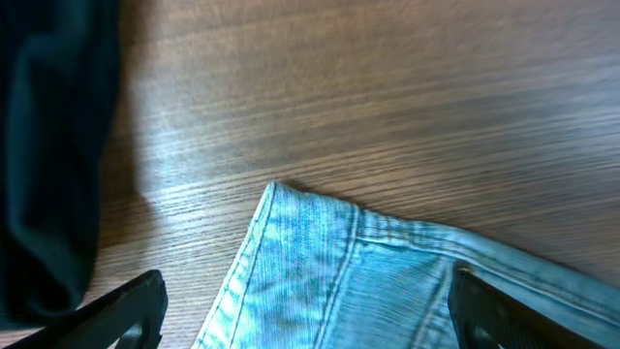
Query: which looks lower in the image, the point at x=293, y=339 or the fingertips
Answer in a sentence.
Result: In the image, the point at x=293, y=339 appears lower than the fingertips.
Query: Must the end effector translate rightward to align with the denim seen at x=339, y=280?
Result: yes
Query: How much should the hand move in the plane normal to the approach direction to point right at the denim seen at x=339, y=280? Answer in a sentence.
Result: Aligning the claw with the denim seen at x=339, y=280 in the gripper's own frame takes 0.015 meters to the right and 0.038 meters down.
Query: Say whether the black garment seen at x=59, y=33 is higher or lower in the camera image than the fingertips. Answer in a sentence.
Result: The black garment seen at x=59, y=33 is higher in the camera image.
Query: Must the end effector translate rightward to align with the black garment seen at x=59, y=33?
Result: no
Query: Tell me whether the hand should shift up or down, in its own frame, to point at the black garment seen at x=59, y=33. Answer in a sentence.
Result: For pointing at the black garment seen at x=59, y=33, the required vertical shift in the gripper's own frame is up.
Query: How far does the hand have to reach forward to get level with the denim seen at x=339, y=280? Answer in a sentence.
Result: The gripper's remaining advance to be level with the denim seen at x=339, y=280 is 0.041 meters.
